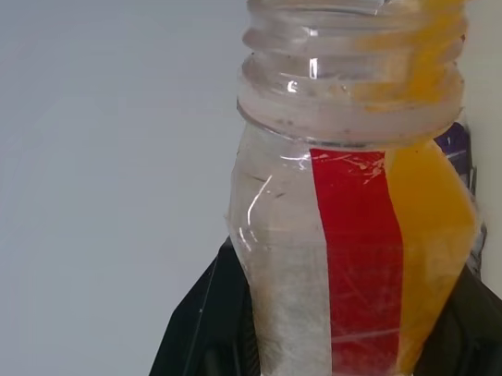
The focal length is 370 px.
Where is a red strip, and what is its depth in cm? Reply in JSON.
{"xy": [366, 372], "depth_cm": 6.9}
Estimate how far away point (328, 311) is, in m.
0.063
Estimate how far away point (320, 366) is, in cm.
6.9
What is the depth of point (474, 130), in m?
0.490
